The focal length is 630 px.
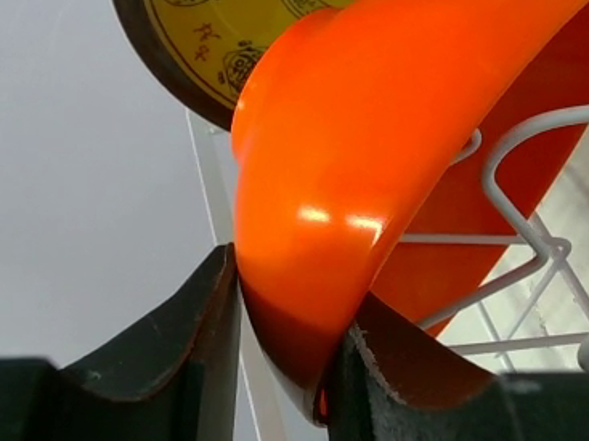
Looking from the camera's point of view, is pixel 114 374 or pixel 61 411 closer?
pixel 61 411

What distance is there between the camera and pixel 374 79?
0.330ft

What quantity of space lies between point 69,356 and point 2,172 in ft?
0.511

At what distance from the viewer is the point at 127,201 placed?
1.662 ft

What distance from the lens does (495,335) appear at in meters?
0.288

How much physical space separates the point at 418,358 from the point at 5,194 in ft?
1.517

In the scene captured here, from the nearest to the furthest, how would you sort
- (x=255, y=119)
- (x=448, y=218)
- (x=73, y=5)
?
(x=255, y=119), (x=448, y=218), (x=73, y=5)

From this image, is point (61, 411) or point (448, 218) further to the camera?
point (448, 218)

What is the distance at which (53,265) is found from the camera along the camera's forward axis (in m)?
0.498

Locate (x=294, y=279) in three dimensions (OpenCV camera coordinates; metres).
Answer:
(0.000, 0.010, 0.105)

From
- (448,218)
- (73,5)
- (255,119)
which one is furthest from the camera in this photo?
(73,5)

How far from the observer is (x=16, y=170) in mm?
481

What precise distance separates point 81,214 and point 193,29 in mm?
325

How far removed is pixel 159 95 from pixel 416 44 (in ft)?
1.405

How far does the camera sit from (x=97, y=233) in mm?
504

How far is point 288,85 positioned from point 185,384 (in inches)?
2.36

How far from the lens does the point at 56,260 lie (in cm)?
49.9

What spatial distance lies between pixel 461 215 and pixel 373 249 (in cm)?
8.6

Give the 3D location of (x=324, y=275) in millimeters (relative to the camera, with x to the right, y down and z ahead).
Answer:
(5, 8, 101)

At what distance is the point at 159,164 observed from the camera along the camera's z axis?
20.05 inches

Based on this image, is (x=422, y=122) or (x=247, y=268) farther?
(x=247, y=268)

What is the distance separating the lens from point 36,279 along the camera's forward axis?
49.6cm

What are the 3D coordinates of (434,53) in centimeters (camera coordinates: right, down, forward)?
(2.2, -2.6, 9.7)
